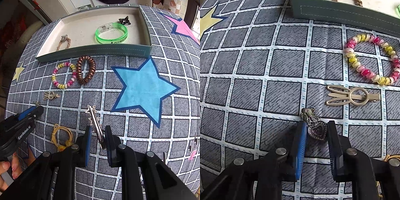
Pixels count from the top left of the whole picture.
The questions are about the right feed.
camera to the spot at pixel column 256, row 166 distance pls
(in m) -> about 0.07m
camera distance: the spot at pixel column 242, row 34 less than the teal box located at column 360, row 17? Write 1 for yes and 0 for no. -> 0
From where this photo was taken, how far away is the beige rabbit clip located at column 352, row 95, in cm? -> about 13cm
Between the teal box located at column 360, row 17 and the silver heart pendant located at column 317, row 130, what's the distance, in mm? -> about 141mm
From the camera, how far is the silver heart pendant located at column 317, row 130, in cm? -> about 13cm
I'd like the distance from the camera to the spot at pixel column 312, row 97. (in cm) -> about 14cm
